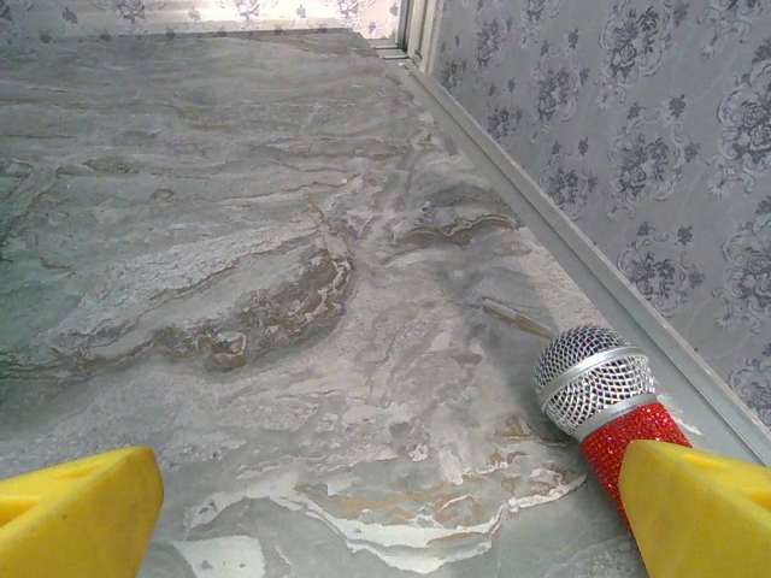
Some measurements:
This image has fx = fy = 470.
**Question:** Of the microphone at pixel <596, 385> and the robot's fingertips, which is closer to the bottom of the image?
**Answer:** the robot's fingertips

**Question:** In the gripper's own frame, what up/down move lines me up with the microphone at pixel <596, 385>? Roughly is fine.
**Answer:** down: 0.05m

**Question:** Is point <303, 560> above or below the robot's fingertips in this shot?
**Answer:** below

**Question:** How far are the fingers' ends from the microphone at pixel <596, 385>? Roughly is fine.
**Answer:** approximately 0.13m

